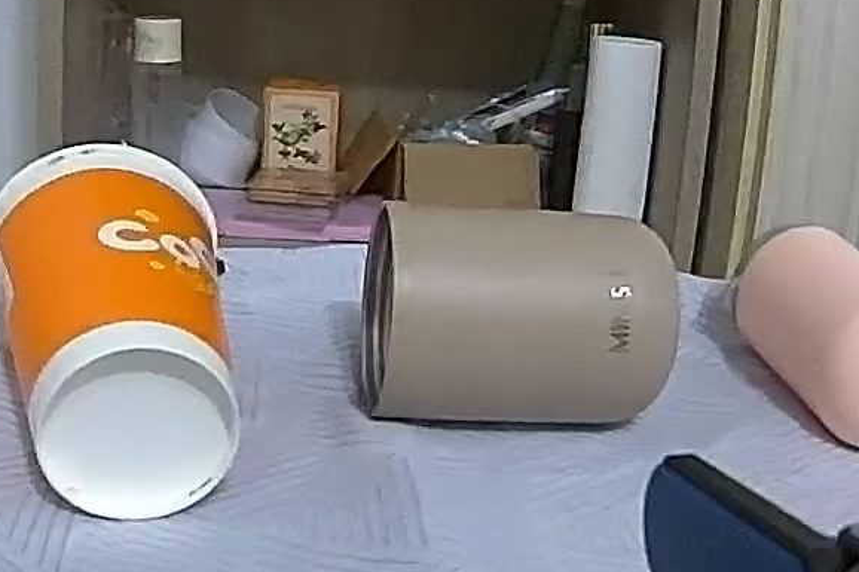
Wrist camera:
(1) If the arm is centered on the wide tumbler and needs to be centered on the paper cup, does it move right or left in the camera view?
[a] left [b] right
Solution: a
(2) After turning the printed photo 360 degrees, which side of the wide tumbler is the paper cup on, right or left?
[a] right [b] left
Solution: b
